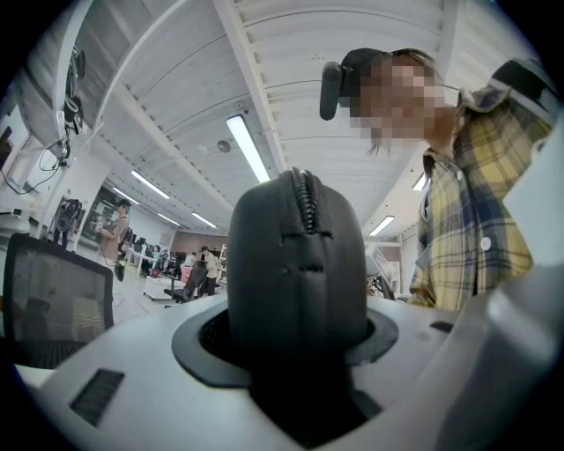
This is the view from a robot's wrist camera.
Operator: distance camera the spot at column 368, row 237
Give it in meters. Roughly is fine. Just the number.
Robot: 4.1
